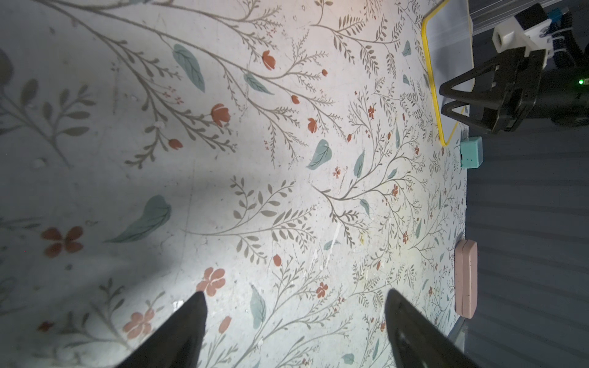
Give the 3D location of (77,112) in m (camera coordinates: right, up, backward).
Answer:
(-0.090, 0.028, -0.085)

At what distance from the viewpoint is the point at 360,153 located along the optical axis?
21.9 centimetres

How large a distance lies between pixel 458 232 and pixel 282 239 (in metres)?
0.537

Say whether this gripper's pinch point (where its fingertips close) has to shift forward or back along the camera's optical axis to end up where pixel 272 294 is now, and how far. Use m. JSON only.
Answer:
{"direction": "forward", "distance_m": 0.057}

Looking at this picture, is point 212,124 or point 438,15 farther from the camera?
point 438,15

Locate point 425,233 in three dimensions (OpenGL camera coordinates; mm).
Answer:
(226, -80, -354)

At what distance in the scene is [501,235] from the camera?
1.722 ft

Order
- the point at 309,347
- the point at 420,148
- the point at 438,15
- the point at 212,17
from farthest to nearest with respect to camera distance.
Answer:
the point at 438,15 → the point at 420,148 → the point at 309,347 → the point at 212,17

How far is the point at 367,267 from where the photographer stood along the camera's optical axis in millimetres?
236

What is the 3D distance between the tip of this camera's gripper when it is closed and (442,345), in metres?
0.056

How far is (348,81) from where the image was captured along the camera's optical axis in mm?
201

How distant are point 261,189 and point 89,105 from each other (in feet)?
0.302

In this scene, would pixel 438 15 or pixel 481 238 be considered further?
pixel 481 238

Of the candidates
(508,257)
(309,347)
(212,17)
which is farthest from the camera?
(508,257)

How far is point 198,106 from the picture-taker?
0.115 m

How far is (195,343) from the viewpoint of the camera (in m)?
0.085

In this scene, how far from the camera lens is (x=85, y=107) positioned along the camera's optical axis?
87mm

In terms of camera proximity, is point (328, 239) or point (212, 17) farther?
point (328, 239)

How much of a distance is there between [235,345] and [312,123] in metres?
0.160

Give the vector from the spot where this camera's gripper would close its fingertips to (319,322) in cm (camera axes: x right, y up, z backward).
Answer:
(2.3, -6.7, -9.2)

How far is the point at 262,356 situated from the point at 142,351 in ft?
0.371

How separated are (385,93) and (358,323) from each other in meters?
0.250

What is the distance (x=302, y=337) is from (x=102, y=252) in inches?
6.07

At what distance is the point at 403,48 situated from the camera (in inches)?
10.84

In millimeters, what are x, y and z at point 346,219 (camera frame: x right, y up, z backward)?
(52, -33, -207)

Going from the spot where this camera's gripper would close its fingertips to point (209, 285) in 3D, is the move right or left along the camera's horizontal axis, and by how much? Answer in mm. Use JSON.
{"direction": "left", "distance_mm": 51}

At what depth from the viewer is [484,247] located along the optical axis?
1.804ft
